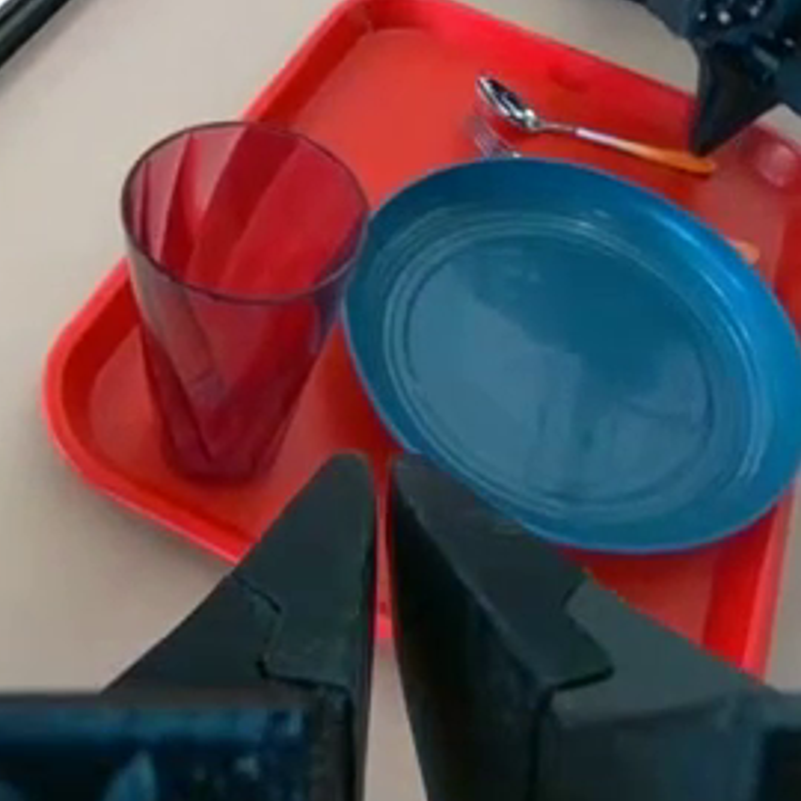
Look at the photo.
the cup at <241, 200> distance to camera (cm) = 39.2
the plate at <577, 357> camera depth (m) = 0.526
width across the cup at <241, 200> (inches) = 3.0
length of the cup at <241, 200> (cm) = 14.8
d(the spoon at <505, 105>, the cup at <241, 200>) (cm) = 32.7
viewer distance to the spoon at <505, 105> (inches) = 25.8
